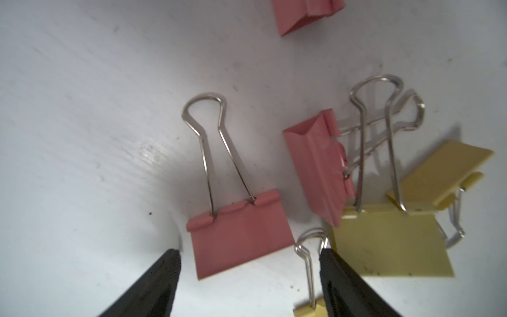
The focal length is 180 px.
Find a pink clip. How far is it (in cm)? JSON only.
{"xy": [317, 153], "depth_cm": 8.1}
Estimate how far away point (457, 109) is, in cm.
10.5
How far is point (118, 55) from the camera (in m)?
0.073
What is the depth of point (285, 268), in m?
0.118
